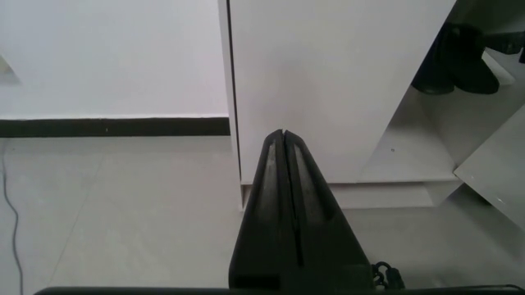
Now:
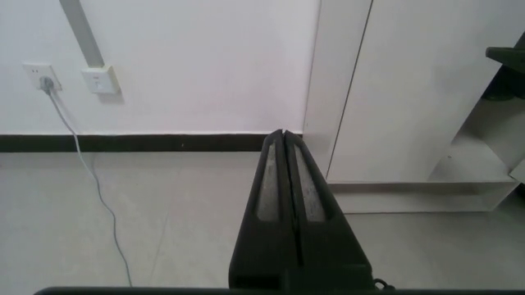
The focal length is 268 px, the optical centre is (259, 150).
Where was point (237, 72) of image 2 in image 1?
[142, 49]
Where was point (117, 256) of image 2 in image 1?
[12, 262]
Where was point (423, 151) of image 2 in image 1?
[348, 151]
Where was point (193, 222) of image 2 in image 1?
[103, 221]
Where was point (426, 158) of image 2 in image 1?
[353, 158]
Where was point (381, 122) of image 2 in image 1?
[285, 120]
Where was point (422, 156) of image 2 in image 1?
[349, 156]
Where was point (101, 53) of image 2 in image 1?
out of view
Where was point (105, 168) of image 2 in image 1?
[15, 158]
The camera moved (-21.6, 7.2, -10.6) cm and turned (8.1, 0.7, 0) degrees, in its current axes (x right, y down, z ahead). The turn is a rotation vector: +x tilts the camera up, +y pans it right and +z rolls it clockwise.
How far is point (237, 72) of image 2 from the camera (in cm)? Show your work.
In image 1: (142, 49)
Lens distortion: small
Corrected for the turn = (142, 49) rotated by (-8.1, -0.7, 0) degrees = (143, 90)
Disparity in x = 143 - 237 = -94 px
Pixels from centre = 143 - 259 = -116 px
Depth = (focal length * move right - pixels from centre * move ahead) / disparity = (268 * (-21.6) - (-116) * (-10.6)) / (-94) = (-5788.8 - 1229.6) / (-94) = -7018.4 / (-94) = 74.7 cm
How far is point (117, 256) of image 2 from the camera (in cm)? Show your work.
In image 1: (12, 262)
Lens distortion: small
Corrected for the turn = (12, 262) rotated by (-8.1, -0.7, 0) degrees = (-13, 311)
Disparity in x = -13 - 117 = -130 px
Pixels from centre = -13 - 259 = -272 px
Depth = (focal length * move right - pixels from centre * move ahead) / disparity = (268 * (-21.6) - (-272) * (-10.6)) / (-130) = (-5788.8 - 2883.2) / (-130) = -8672 / (-130) = 66.7 cm
